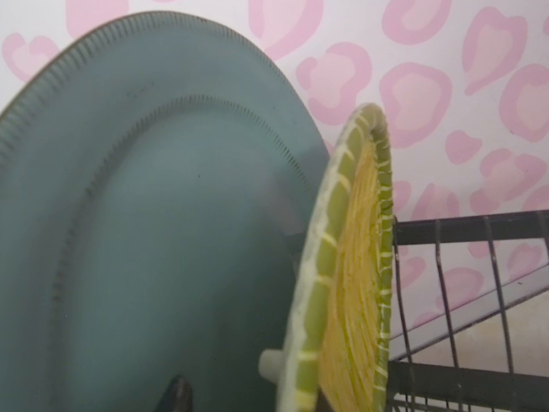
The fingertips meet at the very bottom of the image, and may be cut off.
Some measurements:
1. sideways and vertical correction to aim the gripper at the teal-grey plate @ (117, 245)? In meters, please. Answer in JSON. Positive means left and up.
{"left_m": 0.037, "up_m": 0.018}
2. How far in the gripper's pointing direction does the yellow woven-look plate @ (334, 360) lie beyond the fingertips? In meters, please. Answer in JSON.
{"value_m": 0.040}
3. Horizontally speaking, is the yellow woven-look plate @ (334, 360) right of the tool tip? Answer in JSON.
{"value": true}
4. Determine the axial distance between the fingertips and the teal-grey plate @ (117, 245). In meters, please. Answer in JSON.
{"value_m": 0.036}
